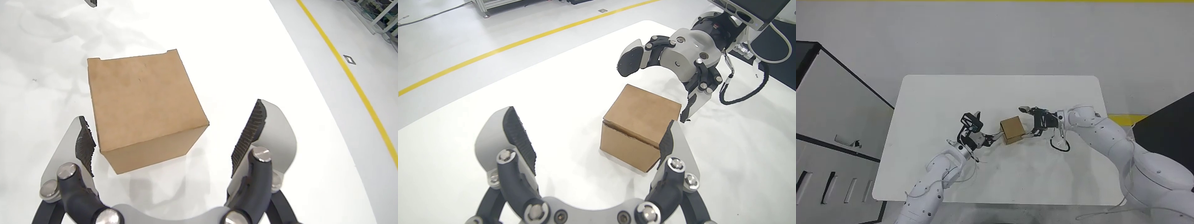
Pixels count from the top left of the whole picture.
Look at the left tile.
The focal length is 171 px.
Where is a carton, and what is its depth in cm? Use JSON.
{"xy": [143, 104], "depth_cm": 13.1}
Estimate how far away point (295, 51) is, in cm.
35.5
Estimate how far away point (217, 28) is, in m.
0.352
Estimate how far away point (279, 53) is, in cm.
34.3
